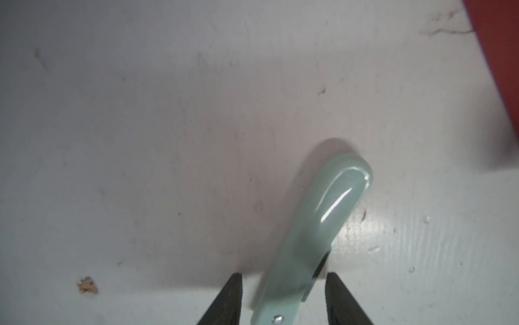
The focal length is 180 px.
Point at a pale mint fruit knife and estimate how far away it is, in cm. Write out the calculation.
Position in the image: (343, 179)
Edge pixels: (288, 230), (327, 253)
Apparent span = sqrt((327 - 288)**2 + (253 - 230)**2) = 45 px
Physical span ~ 2.0 cm
Distance = focal length * physical span / apparent span = 180 * 2.0 / 45 = 8.0 cm
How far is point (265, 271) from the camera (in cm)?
9.4
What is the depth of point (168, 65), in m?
0.070
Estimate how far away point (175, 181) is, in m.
0.082
